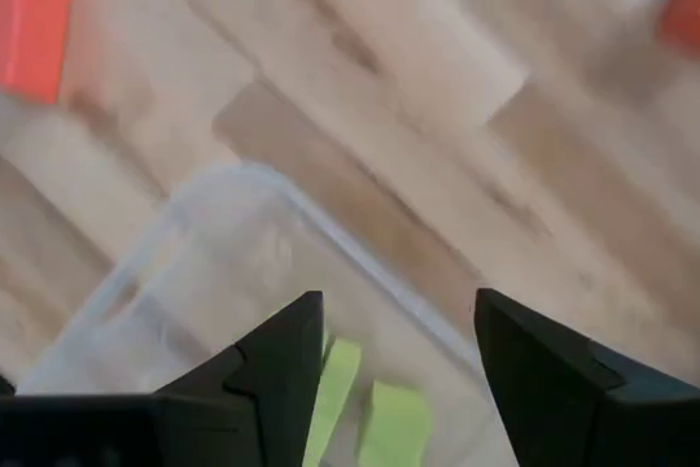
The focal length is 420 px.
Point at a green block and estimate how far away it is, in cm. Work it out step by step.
Pixel: (398, 423)
Endpoints: (365, 423), (428, 438)
Size in the image = sqrt((428 - 365)^2 + (438 - 423)^2) = 65 px
Physical size: about 3.6 cm
Distance = focal length * physical size / size in the image = 420 * 3.6 / 65 = 23.3 cm
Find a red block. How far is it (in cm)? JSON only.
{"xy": [9, 31], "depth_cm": 18.8}
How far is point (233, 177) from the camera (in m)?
0.22
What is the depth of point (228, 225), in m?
0.22
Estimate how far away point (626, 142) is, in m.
0.21
